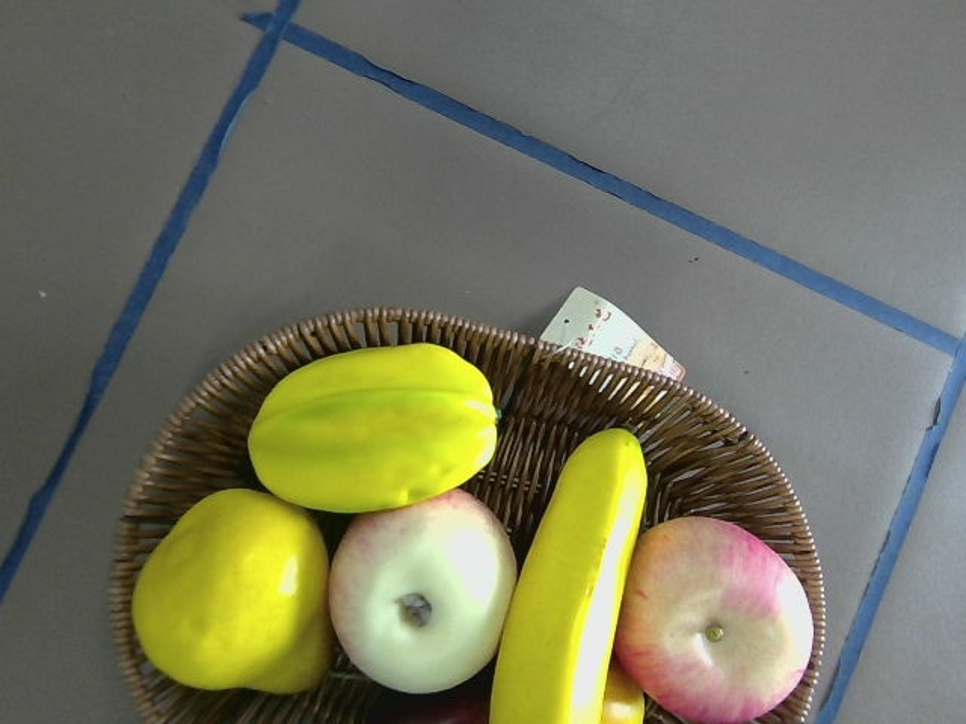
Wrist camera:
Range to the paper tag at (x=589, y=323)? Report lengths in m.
Depth: 0.347 m.
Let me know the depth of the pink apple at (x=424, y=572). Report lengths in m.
Estimated at 0.265 m.
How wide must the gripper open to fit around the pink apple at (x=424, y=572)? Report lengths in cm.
About 7.5 cm, judging by the image.
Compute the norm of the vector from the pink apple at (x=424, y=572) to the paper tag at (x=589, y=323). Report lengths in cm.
14.8 cm
